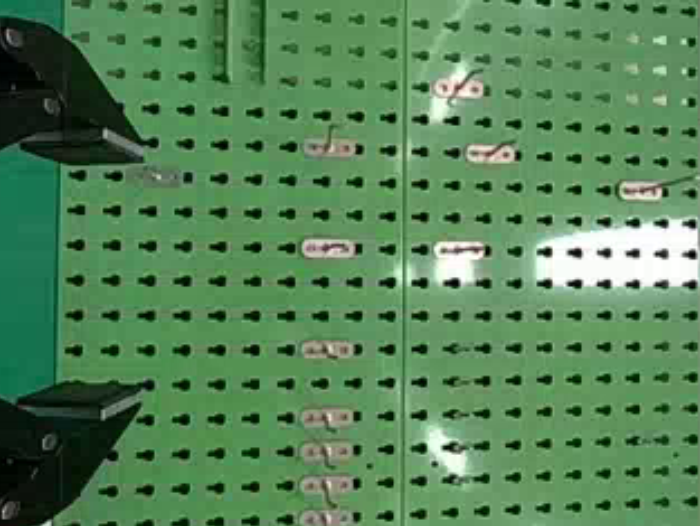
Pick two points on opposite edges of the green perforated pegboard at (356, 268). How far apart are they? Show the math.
True size ≈ 96.7 cm
Edges: (61, 268), (698, 268)
Size in the image = 698 - 61 = 637 px
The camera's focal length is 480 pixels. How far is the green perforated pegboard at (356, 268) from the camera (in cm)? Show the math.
Depth = focal length × true size / size in the image = 480 × 96.7 / 637 = 72.9 cm
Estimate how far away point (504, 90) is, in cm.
73.9
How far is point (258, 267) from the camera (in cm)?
69.7
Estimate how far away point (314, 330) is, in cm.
70.1
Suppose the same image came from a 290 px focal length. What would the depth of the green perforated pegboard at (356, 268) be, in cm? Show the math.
Depth = focal length × true size / size in the image = 290 × 96.7 / 637 = 44.0 cm
